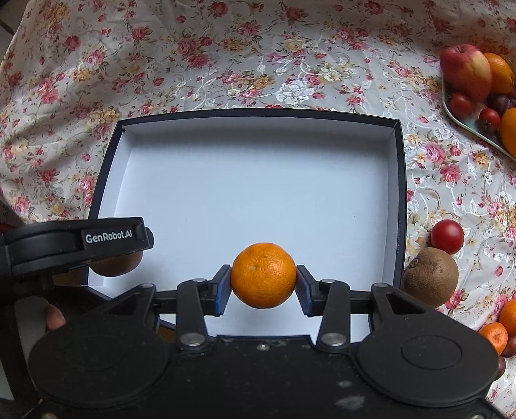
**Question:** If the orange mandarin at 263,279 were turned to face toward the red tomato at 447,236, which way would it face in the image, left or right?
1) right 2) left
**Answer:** 1

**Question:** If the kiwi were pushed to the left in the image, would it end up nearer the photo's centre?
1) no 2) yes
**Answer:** 1

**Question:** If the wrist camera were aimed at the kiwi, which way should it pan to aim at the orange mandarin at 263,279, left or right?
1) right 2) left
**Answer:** 1

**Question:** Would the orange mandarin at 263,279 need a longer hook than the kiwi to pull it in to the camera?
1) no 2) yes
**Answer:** 1

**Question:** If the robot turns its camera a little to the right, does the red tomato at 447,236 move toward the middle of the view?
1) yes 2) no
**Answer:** 1

